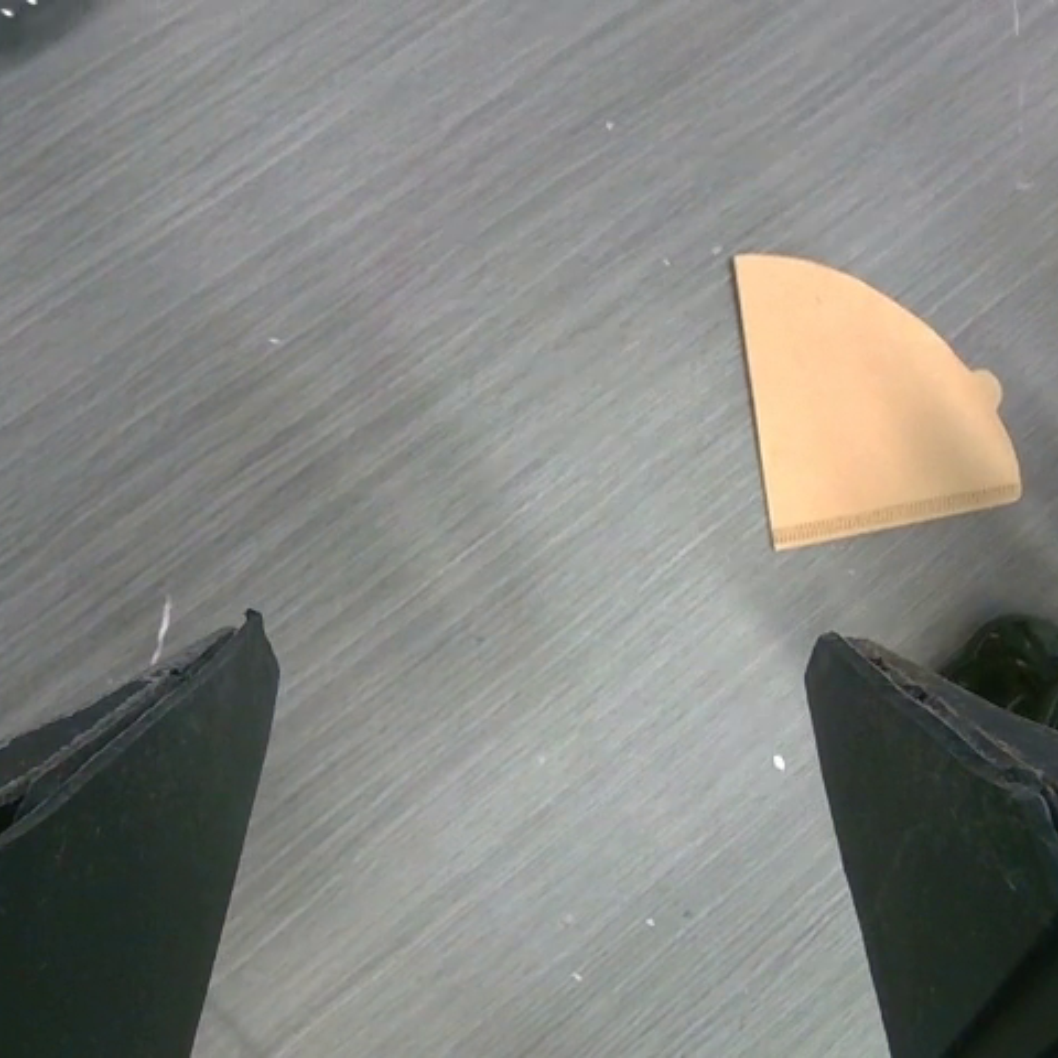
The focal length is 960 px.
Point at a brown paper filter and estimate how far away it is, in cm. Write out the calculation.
Position in the image: (887, 450)
Edges: (864, 285), (898, 523)
Span in the image = sqrt((898 - 864)^2 + (523 - 285)^2) = 240 px
Real span: about 9.9 cm
Depth = focal length * real span / span in the image = 960 * 9.9 / 240 = 39.6 cm
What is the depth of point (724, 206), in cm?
38.2
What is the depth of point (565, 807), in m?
0.367
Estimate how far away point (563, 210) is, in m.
0.370
